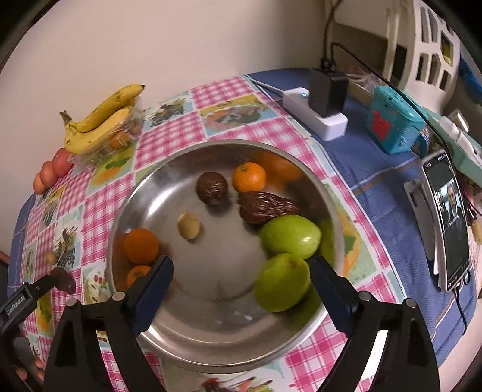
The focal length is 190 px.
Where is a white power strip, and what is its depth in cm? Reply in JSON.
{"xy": [314, 115], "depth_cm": 22.5}
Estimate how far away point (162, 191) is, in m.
0.214
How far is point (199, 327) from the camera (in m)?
0.145
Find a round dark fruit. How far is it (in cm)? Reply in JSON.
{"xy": [211, 187], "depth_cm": 18.7}
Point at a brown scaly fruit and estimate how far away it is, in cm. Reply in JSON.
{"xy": [265, 207], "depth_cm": 16.8}
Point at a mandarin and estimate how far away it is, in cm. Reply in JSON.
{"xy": [249, 177], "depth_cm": 18.3}
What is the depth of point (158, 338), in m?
0.121
